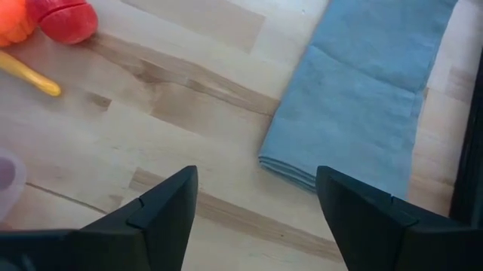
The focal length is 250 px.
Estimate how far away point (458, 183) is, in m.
0.232
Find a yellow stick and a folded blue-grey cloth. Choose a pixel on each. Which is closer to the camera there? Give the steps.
Yellow stick: pixel (30, 77), depth ~ 19.6 cm
Folded blue-grey cloth: pixel (363, 98), depth ~ 23.0 cm
Compare the depths: 19.6 < 23.0
Closer: yellow stick
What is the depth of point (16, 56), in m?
0.208
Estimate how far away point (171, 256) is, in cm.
7.4
